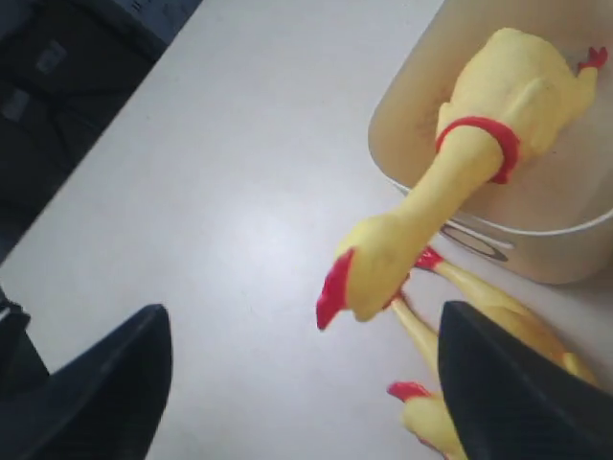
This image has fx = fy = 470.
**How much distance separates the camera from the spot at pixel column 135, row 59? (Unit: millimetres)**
1650 millimetres

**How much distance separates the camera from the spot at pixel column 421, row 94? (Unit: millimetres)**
380 millimetres

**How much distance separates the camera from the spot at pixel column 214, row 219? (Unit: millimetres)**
584 millimetres

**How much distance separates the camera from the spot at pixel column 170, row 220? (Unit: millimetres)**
622 millimetres

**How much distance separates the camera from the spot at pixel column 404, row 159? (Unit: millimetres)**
376 millimetres

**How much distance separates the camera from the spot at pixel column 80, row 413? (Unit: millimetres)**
74 millimetres

